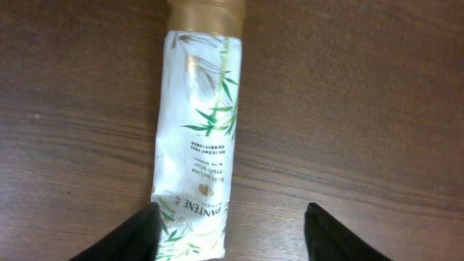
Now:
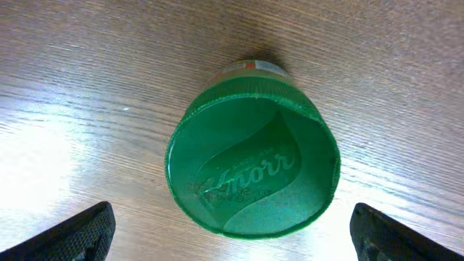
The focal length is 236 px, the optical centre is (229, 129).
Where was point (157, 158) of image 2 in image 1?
[73, 166]
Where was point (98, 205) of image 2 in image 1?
on the gripper
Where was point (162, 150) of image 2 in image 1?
[78, 157]
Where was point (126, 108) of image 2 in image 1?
[37, 116]
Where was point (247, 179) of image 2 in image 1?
moved
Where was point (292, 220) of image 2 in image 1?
moved
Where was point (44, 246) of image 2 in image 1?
on the gripper
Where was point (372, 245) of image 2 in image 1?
on the gripper
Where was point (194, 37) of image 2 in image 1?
[104, 46]
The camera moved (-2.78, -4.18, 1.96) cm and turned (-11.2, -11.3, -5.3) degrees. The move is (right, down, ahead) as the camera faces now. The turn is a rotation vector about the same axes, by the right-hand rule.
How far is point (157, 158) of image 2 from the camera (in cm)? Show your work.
In image 1: (73, 166)
Lens distortion: small
Corrected for the turn = (73, 166) rotated by (11.2, 11.3, 5.3) degrees = (133, 107)
Shift in y = 107 - 158 = -51 px
Pixels from centre = 107 - 129 = -22 px
Depth = (focal length × move down - pixels from centre × move ahead) / shift = (236 × (-4.18) - (-22) × 1.96) / (-51) = (-986.48 - (-43.12)) / (-51) = -943.36 / (-51) = 18.5 cm
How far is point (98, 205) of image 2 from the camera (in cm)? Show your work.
In image 1: it moves with the camera, so can't triangulate
Depth by eye ≈ 8.8 cm
